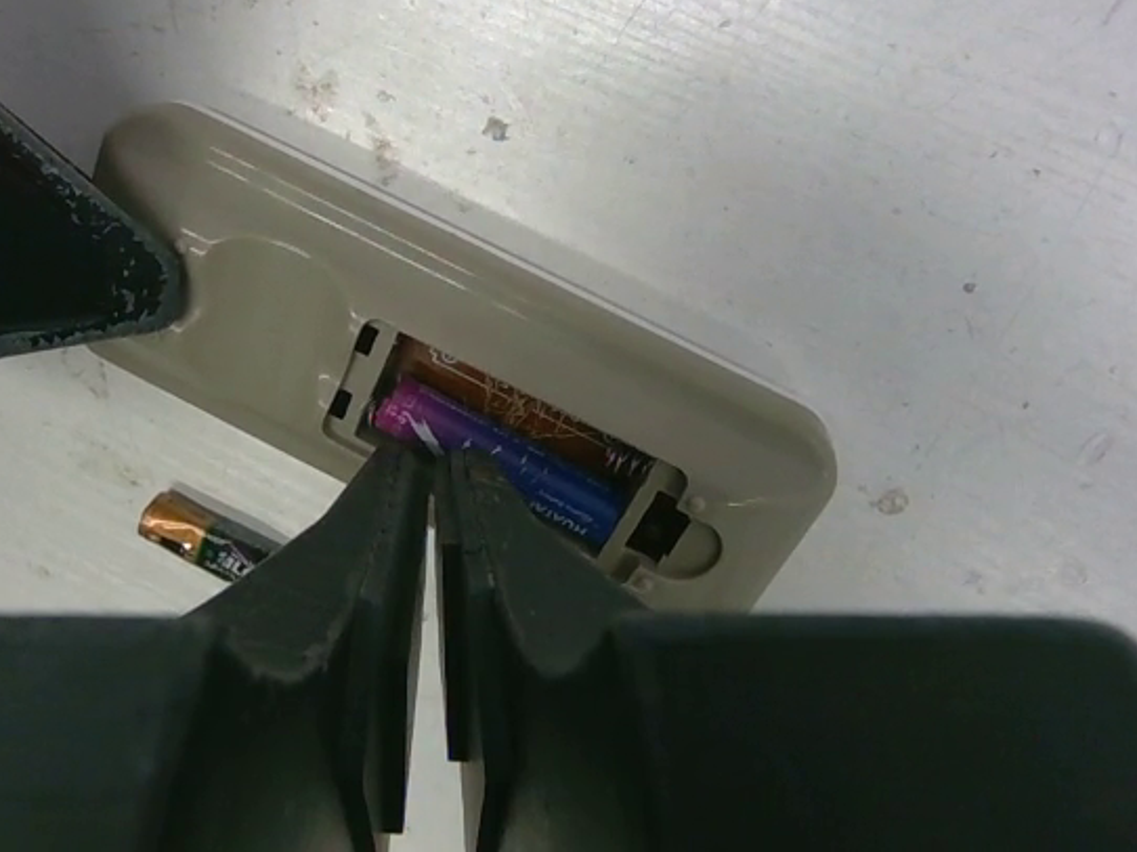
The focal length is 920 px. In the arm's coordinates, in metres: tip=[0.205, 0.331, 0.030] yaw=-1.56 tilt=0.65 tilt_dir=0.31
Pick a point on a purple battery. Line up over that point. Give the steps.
Purple battery: at (567, 496)
Where the gripper would land: (430, 454)
Gap right in the image: about 0.023 m
Gap up in the image: about -0.005 m
Image right, in the arm's axes = (cos(yaw), sin(yaw)) = (cos(-1.56), sin(-1.56)) = (0.011, -1.000)
Image up, in the arm's axes = (-sin(yaw), cos(yaw)) = (1.000, 0.011)
Move = gap right * image right + gap up * image up = 0.023 * (0.011, -1.000) + (-0.005) * (1.000, 0.011) = (-0.005, -0.023) m
Target = tip + move = (0.205, 0.331) + (-0.005, -0.023) = (0.200, 0.308) m
Distance to move = sqrt((-0.005)^2 + (-0.023)^2) = 0.024 m
Already lined up (within 0.02 m)? 0.024 >= 0.02, so no
